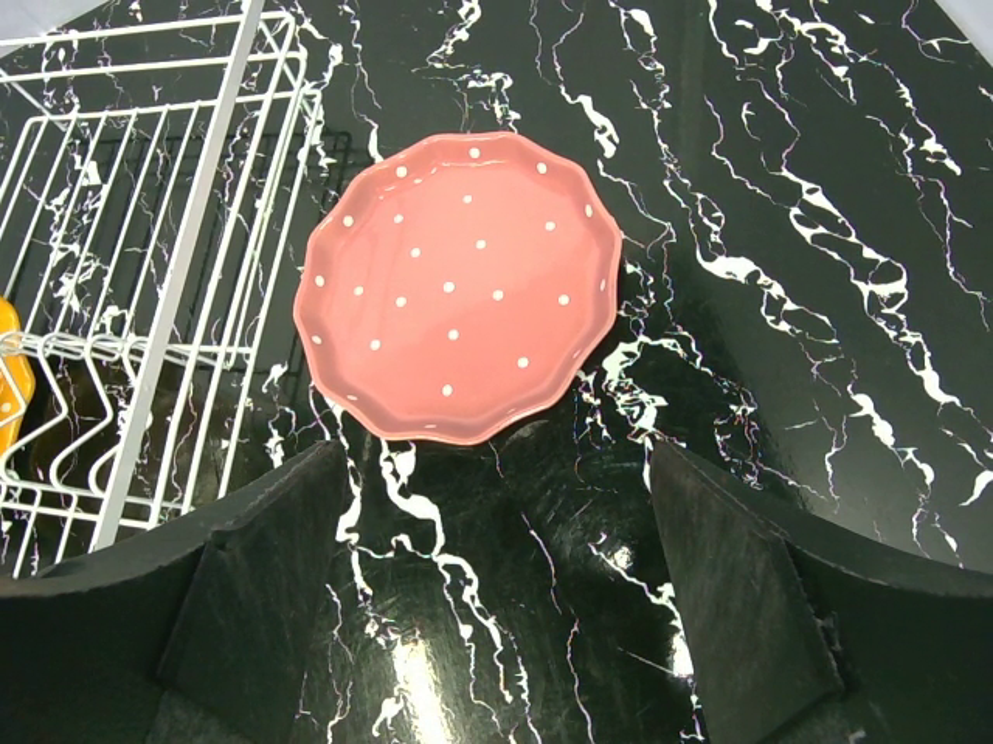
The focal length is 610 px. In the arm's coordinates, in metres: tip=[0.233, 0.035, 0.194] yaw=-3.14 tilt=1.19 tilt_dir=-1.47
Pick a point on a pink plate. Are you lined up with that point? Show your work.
Pink plate: at (456, 298)
Where the gripper would land if it went straight down: (587, 518)
Gap right in the picture ≈ -0.069 m
Gap up in the picture ≈ 0.129 m
Picture right, in the arm's axes = (cos(yaw), sin(yaw)) = (cos(-3.14), sin(-3.14)) = (-1.000, -0.002)
Picture up, in the arm's axes = (-sin(yaw), cos(yaw)) = (0.002, -1.000)
Move = gap right · picture right + gap up · picture up = -0.069 · (-1.000, -0.002) + 0.129 · (0.002, -1.000) = (0.069, -0.129) m
Goal = tip + move = (0.233, 0.035) + (0.069, -0.129) = (0.302, -0.094) m
Length of the move = √(0.069² + (-0.129)²) = 0.146 m
Lined up (within 0.02 m)? 0.146 ≥ 0.02, so no
